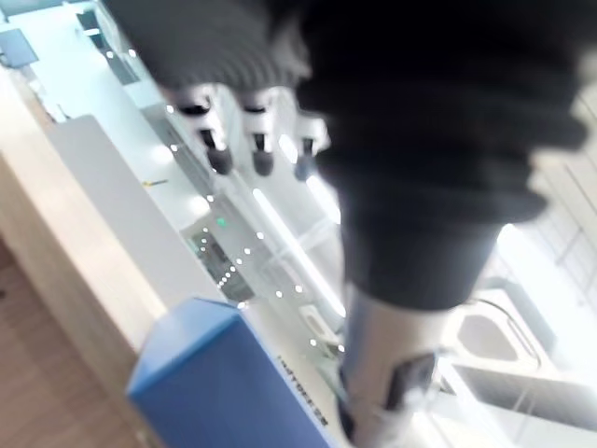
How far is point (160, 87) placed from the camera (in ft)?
0.28

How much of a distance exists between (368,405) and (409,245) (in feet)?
0.15

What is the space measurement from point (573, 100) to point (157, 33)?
0.259 feet

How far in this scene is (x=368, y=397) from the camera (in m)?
0.07

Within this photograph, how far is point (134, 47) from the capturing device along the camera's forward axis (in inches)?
2.66

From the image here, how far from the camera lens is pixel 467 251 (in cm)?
5.0

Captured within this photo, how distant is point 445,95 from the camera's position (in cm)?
4.2

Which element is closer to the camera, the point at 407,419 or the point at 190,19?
the point at 190,19

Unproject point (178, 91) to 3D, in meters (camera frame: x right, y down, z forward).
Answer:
(-0.038, -0.042, 0.085)

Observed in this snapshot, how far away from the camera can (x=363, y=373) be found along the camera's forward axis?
68mm

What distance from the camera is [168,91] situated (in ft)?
0.28

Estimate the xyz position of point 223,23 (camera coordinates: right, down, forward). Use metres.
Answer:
(-0.015, -0.038, 0.053)

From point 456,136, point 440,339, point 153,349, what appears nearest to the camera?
point 456,136

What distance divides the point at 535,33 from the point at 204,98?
92 mm

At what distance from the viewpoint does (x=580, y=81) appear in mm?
46

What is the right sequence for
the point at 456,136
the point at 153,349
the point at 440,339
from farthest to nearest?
1. the point at 153,349
2. the point at 440,339
3. the point at 456,136

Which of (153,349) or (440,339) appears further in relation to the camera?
(153,349)

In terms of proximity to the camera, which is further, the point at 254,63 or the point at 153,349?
the point at 153,349

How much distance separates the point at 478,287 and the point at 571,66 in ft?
0.14

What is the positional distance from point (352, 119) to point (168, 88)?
6.3cm

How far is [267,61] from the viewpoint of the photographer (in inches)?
2.39

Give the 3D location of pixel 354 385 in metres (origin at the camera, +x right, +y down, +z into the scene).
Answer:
(0.012, 0.039, 0.072)
